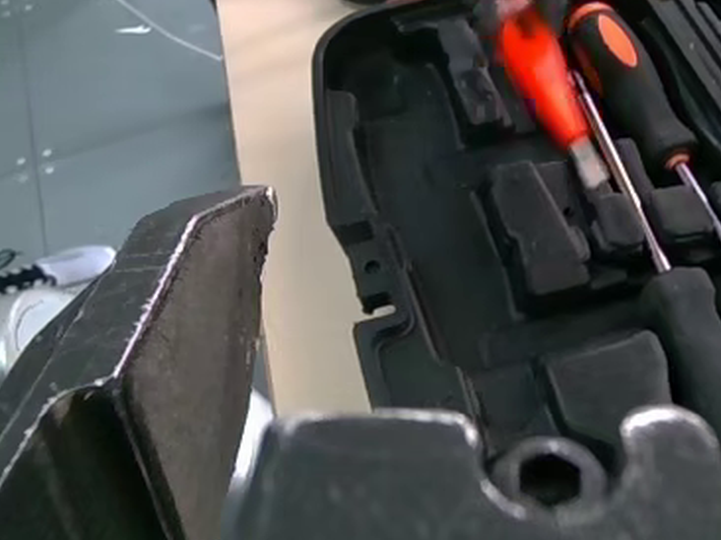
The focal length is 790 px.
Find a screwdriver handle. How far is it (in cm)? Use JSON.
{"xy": [615, 64], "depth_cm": 29.1}
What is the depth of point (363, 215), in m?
0.248
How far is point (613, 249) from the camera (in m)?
0.245
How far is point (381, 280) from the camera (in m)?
0.232
